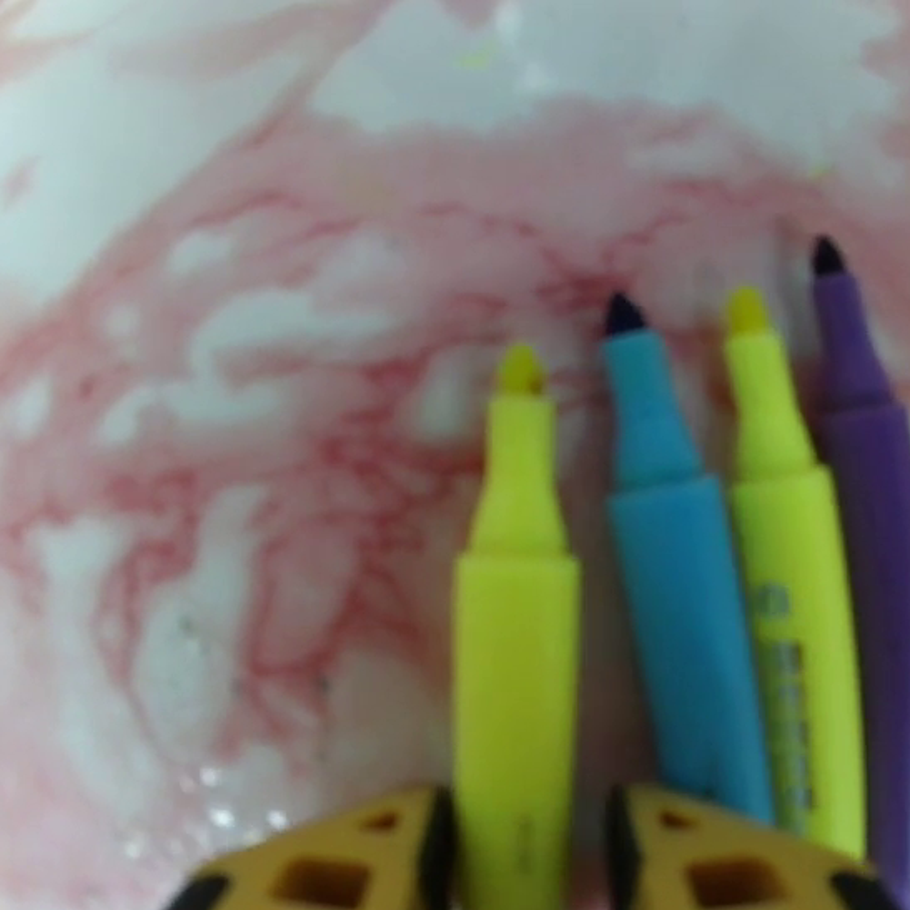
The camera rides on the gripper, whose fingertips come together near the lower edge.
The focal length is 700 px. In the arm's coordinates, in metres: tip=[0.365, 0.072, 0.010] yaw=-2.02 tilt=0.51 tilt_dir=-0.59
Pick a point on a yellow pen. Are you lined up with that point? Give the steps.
Yellow pen: at (519, 666)
Spot straight below the gripper: (552, 823)
Offset right in the image: about -0.005 m
Offset up in the image: about 0.026 m
Image right, in the arm's axes = (cos(yaw), sin(yaw)) = (cos(-2.02), sin(-2.02)) = (-0.434, -0.901)
Image up, in the arm's axes = (-sin(yaw), cos(yaw)) = (0.901, -0.434)
Move = offset right * image right + offset up * image up = -0.005 * (-0.434, -0.901) + 0.026 * (0.901, -0.434) = (0.026, -0.007) m
New position = tip + move = (0.365, 0.072) + (0.026, -0.007) = (0.391, 0.065) m
Distance to move = sqrt(0.026^2 + (-0.007)^2) = 0.027 m
Lined up (within 0.02 m)? 0.027 >= 0.02, so no
